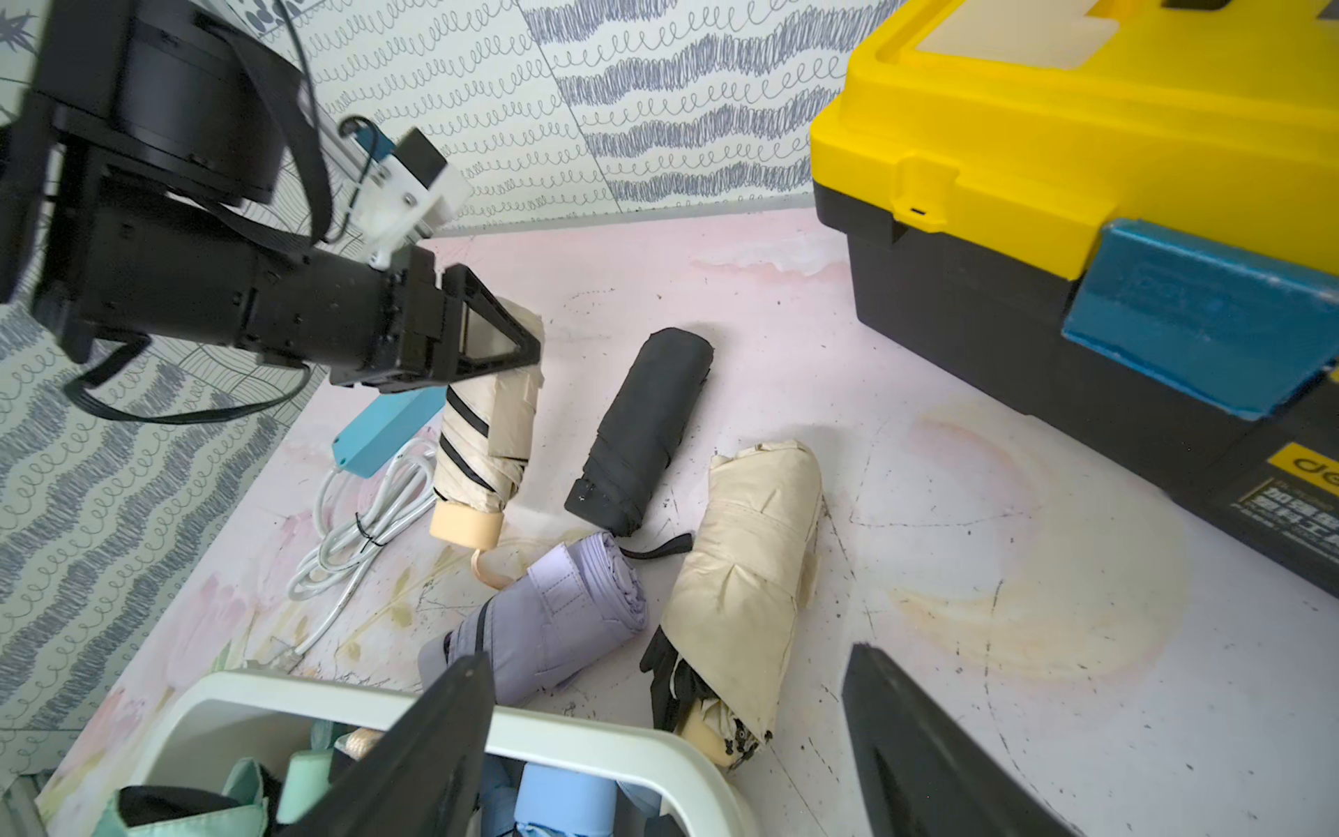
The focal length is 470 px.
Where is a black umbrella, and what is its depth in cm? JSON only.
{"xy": [644, 427], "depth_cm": 34.0}
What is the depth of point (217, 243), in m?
0.201
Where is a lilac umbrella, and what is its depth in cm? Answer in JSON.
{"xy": [557, 616], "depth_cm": 29.5}
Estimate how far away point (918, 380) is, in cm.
32.6
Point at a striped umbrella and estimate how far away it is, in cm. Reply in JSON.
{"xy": [482, 441], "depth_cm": 31.1}
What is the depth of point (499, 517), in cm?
33.4
